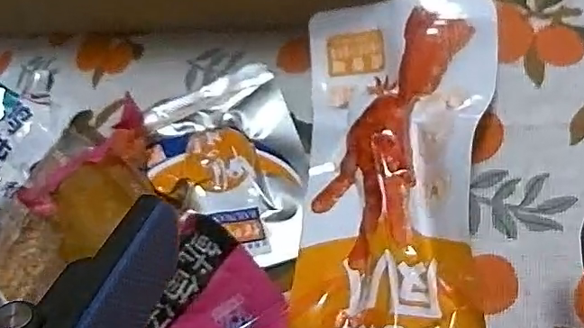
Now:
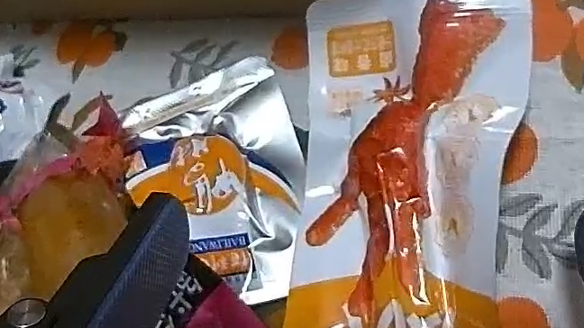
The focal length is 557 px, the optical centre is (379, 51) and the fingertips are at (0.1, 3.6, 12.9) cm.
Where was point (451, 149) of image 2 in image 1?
[431, 130]
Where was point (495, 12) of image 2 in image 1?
[467, 21]
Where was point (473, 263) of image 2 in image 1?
[451, 224]
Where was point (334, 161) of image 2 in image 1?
[335, 144]
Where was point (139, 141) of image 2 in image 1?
[158, 136]
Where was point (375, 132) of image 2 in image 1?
[368, 118]
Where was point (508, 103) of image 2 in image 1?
[477, 92]
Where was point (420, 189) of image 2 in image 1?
[406, 163]
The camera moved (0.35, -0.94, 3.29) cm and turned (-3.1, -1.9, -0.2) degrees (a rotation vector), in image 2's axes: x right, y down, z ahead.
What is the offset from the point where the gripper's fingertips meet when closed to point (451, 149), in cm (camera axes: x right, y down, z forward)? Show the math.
Match in image 1: (431, 130)
Lens distortion: small
With the camera's turn undone = (431, 130) rotated by (3.1, 1.9, 0.2) degrees = (449, 100)
Shift in y = 100 - 149 = -49 px
Pixels from centre = 100 - 51 = 49 px
Depth = (focal length · move down - pixels from centre · move ahead) / shift = (557 · (-0.94) - 49 · 3.29) / (-49) = (-523.58 - 161.21) / (-49) = -684.79 / (-49) = 14.0 cm
Right of the camera = (x - centre x) · depth / focal length = (451 - 379) · 14.0 / 557 = 1.8 cm
Down from the camera = (y - centre y) · depth / focal length = (149 - 51) · 14.0 / 557 = 2.5 cm
Offset = (right, down, depth) - fingertips = (1.8, 2.5, 14.0) - (0.1, 3.6, 12.9) = (1.7, -1.1, 1.1) cm
Between the fingers? maybe
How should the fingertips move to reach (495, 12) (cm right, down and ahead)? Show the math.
Match in image 1: (467, 21)
Lens distortion: small
With the camera's turn undone = (467, 21) rotated by (3.1, 1.9, 0.2) degrees = (487, -9)
Shift in y = -9 - 12 = -21 px
Pixels from centre = -9 - 51 = -60 px
Depth = (focal length · move down - pixels from centre · move ahead) / shift = (557 · (-0.94) - (-60) · 3.29) / (-21) = (-523.58 - (-197.4)) / (-21) = -326.18 / (-21) = 15.5 cm
Right of the camera = (x - centre x) · depth / focal length = (495 - 379) · 15.5 / 557 = 3.2 cm
Down from the camera = (y - centre y) · depth / focal length = (12 - 51) · 15.5 / 557 = -1.1 cm
Offset = (right, down, depth) - fingertips = (3.2, -1.1, 15.5) - (0.1, 3.6, 12.9) = (3.1, -4.7, 2.6) cm
Between the fingers? no
